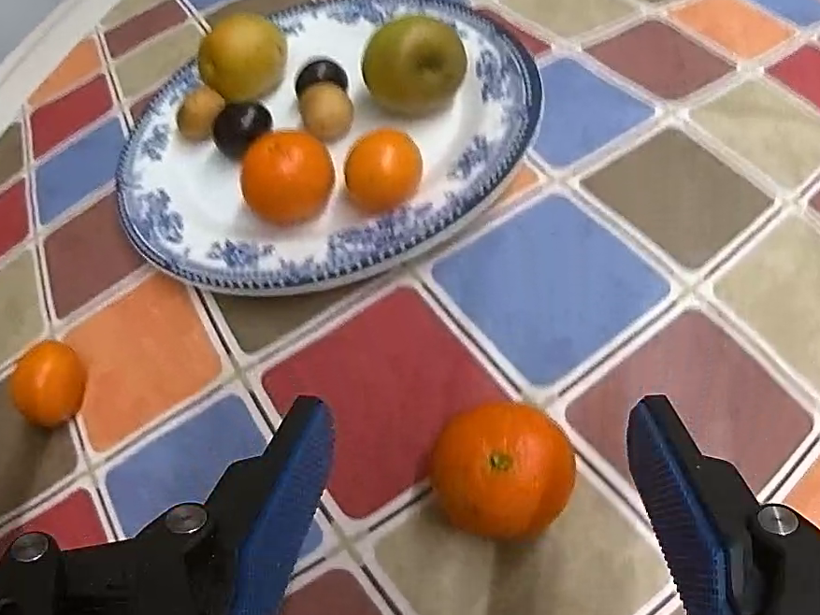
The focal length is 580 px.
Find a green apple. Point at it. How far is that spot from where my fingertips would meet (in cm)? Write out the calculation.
Where the fingertips would meet: at (485, 409), depth ≈ 12.9 cm
Green apple: at (412, 55), depth ≈ 24.6 cm
Ahead = object depth - fingertip depth = 24.6 - 12.9 = 11.7 cm
Right of the fingertips ≈ -3.1 cm
Down from the fingertips ≈ -12.3 cm
Straight-line distance = √(ahead² + right² + down²) = √(11.7² + (-3.1)² + (-12.3)²) = 17.3 cm
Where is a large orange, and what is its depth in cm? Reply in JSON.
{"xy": [500, 461], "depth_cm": 14.5}
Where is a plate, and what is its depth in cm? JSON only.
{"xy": [183, 211], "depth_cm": 23.9}
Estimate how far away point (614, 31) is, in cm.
32.0
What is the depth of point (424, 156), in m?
0.256
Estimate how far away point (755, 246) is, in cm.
22.2
